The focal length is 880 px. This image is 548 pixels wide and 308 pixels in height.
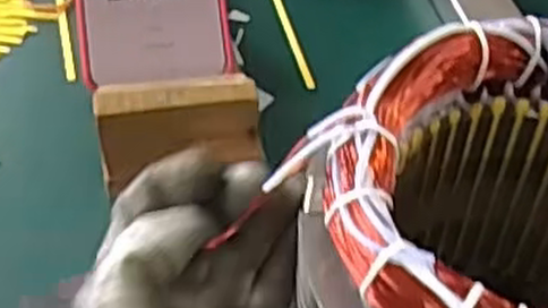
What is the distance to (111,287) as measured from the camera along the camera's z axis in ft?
0.940

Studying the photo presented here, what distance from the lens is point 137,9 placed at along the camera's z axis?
19.21 inches

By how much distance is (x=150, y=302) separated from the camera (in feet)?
0.947

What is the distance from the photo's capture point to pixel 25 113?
50.6 centimetres

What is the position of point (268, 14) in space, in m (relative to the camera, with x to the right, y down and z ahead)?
(-0.003, -0.090, 0.564)

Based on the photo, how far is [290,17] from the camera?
22.17 inches

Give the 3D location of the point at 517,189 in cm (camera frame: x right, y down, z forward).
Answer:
(10.1, 1.5, 36.0)

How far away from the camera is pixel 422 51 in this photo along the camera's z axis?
0.291 metres

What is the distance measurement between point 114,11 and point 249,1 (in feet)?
0.372

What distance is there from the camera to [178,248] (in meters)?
0.302

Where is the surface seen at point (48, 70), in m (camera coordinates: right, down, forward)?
(-0.132, -0.050, 0.528)

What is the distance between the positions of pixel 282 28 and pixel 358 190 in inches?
12.11

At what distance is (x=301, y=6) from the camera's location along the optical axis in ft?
1.874

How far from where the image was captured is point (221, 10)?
0.501 m
